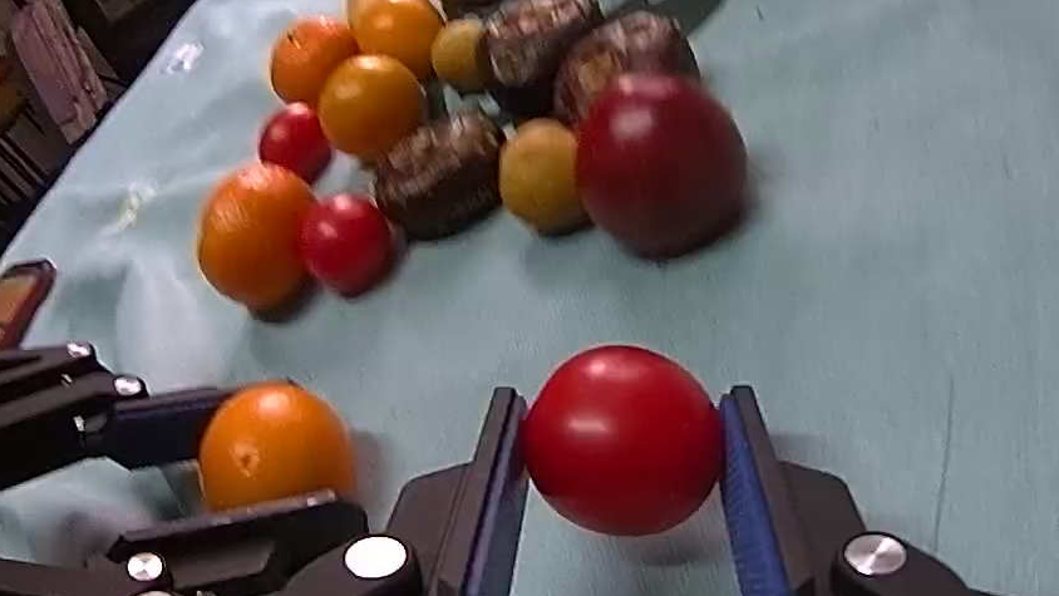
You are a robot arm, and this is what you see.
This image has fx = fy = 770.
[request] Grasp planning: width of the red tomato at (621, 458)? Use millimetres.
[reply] My estimate is 31 millimetres.
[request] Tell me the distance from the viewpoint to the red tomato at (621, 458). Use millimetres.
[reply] I'd say 109 millimetres.
